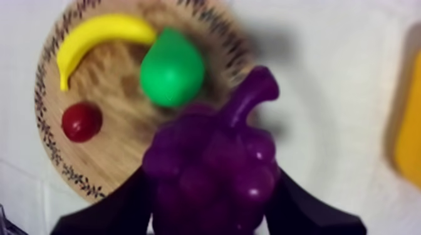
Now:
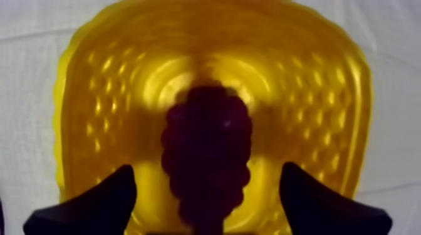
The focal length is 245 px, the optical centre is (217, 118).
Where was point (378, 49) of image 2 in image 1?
out of view
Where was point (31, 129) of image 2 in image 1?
[326, 62]
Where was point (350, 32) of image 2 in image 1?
out of view
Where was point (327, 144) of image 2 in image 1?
out of view
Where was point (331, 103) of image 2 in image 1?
out of view
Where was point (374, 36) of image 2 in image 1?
out of view
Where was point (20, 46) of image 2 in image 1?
out of view
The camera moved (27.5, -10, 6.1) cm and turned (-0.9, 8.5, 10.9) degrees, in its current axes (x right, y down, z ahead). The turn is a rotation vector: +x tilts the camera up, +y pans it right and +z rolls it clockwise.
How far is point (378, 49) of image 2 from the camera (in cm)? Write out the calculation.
Match in image 1: out of view, so can't triangulate
Depth ≈ 23.3 cm
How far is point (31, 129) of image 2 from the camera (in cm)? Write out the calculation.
Match in image 1: (326, 62)
Lens distortion: too large to triangulate
Depth ≈ 20.9 cm
